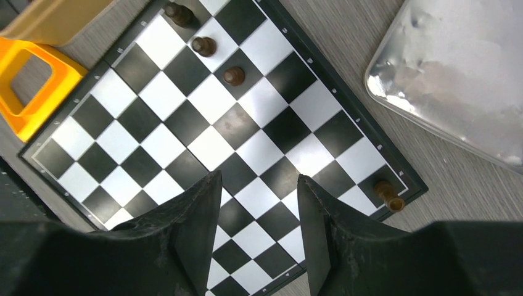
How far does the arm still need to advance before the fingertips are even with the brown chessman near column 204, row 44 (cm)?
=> Looking down the gripper's axis, the fingertips are behind the brown chessman near column 204, row 44 by 10.6 cm.
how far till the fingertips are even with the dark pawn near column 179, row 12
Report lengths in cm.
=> The forward distance from the fingertips along the gripper's pointing direction to the dark pawn near column 179, row 12 is 12.3 cm.
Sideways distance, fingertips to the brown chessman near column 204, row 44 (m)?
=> Compared with the fingertips, the brown chessman near column 204, row 44 sits off to the side by 0.041 m to the left.
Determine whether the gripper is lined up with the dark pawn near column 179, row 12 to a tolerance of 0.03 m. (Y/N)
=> N.
